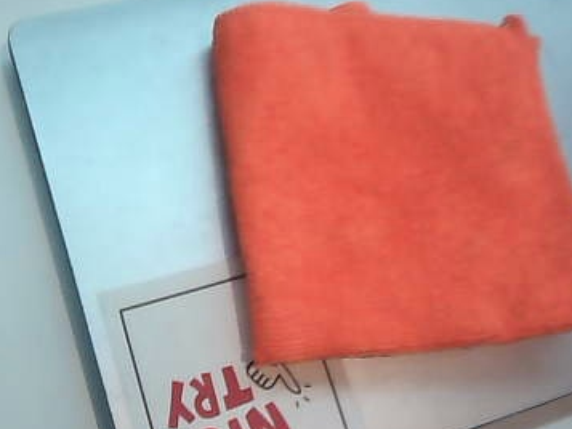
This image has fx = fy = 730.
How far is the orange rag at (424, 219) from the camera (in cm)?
32.4
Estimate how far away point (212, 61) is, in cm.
33.5
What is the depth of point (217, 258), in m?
0.307
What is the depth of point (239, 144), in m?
0.301
